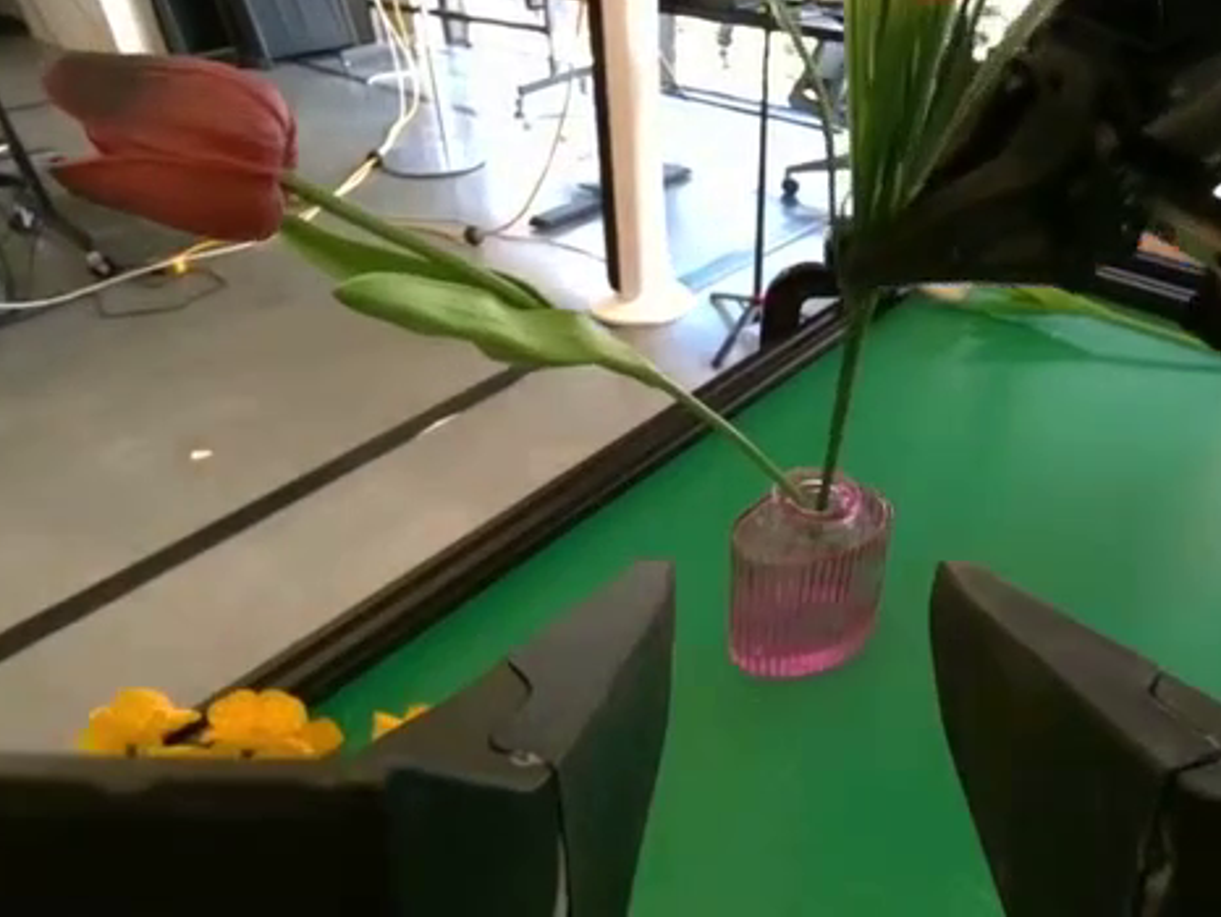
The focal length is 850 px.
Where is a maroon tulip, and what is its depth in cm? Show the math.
Pixel: (184, 119)
Edge pixels: (146, 217), (184, 59)
Span in the image = √((184 - 146)² + (217 - 59)²) = 163 px
Actual span ≈ 3.3 cm
Distance from the camera = focal length · actual span / span in the image = 850 · 3.3 / 163 = 17.2 cm
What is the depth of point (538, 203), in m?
3.019
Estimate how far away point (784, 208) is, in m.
3.010
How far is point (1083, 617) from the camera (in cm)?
39.8
